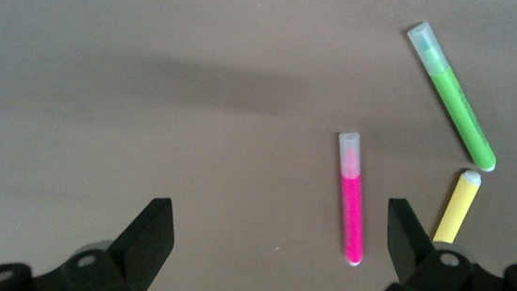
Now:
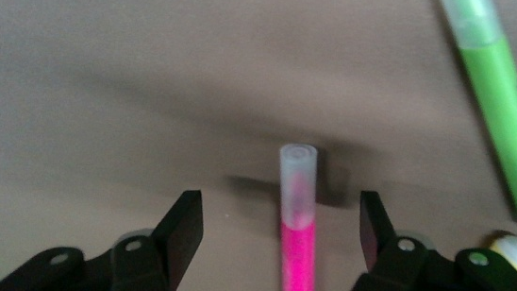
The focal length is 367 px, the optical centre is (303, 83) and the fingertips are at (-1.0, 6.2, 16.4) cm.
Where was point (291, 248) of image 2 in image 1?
[348, 190]
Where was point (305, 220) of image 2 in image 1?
[355, 173]
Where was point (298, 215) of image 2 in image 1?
[351, 171]
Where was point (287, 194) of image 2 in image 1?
[344, 159]
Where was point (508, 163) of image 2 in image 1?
[461, 130]
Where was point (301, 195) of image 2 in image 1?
[353, 159]
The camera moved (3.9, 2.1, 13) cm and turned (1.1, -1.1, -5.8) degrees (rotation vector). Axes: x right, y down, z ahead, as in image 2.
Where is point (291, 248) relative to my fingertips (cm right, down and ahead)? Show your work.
Same point in image 1: (348, 190)
Lens distortion: small
With the camera's turn undone = (348, 190) rotated by (-1.1, 1.1, 5.8) degrees = (344, 202)
Parallax in x = 344 - 291 = 53 px
Pixels from centre = 344 - 303 = 41 px
Depth = (focal length · move right - pixels from centre · move ahead) / parallax = (367 · 3.9 - 41 · 13) / 53 = (1431.3 - 533) / 53 = 898.3 / 53 = 16.9 cm
Right of the camera = (x - centre x) · depth / focal length = (291 - 303) · 16.9 / 367 = -0.6 cm
Down from the camera = (y - centre y) · depth / focal length = (248 - 83) · 16.9 / 367 = 7.6 cm
From the fingertips = (right, down, depth) - fingertips = (-0.6, 7.6, 16.9) - (-1.0, 6.2, 16.4) = (0.4, 1.4, 0.5) cm
Would closing now pinch that exact spot? maybe
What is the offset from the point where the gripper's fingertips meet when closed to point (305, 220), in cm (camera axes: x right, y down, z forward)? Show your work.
Same point in image 1: (355, 173)
Lens distortion: small
With the camera's turn undone = (355, 173) rotated by (-1.1, 1.1, 5.8) degrees = (353, 186)
Parallax in x = 353 - 305 = 48 px
Pixels from centre = 353 - 303 = 50 px
Depth = (focal length · move right - pixels from centre · move ahead) / parallax = (367 · 3.9 - 50 · 13) / 48 = (1431.3 - 650) / 48 = 781.3 / 48 = 16.3 cm
Right of the camera = (x - centre x) · depth / focal length = (305 - 303) · 16.3 / 367 = 0.1 cm
Down from the camera = (y - centre y) · depth / focal length = (220 - 83) · 16.3 / 367 = 6.1 cm
From the fingertips = (right, down, depth) - fingertips = (0.1, 6.1, 16.3) - (-1.0, 6.2, 16.4) = (1.1, -0.1, -0.1) cm
Would closing now pinch that exact spot? yes
